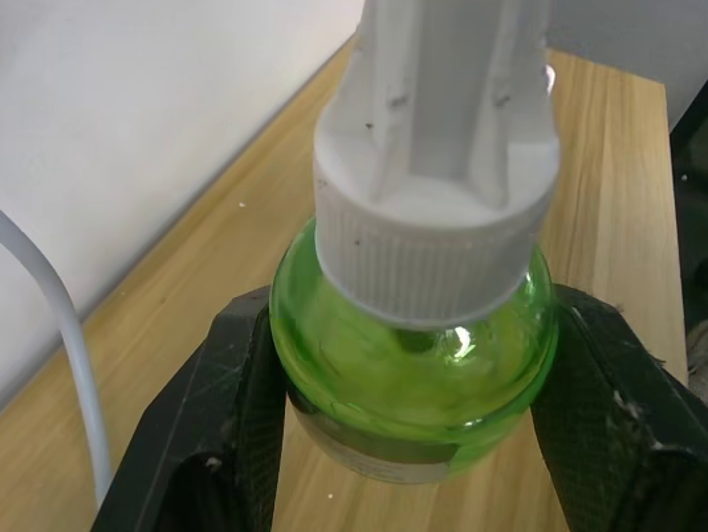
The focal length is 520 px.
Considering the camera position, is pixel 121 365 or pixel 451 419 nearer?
pixel 451 419

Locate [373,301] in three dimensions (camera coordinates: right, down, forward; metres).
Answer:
(0.002, 0.004, 0.061)

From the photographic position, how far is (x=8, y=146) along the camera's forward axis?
19.5 cm

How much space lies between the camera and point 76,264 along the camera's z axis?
25.1 centimetres

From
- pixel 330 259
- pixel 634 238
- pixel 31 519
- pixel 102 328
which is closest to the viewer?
pixel 330 259

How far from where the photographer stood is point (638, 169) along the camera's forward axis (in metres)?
0.404

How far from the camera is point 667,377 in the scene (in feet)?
0.210

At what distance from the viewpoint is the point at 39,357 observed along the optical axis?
24.4 centimetres

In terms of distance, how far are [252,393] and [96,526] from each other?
2.1cm

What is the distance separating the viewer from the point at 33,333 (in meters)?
0.238

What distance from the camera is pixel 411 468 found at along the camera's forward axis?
7.3 cm

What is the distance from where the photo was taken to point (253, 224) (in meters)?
0.316

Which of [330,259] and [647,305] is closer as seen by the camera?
[330,259]

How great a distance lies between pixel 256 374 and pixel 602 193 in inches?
14.56

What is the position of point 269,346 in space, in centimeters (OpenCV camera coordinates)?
(-1.2, 1.1, 7.4)

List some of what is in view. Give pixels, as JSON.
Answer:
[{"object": "white screw cap", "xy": [447, 135]}]

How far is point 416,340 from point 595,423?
25 millimetres

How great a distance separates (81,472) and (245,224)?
155 mm
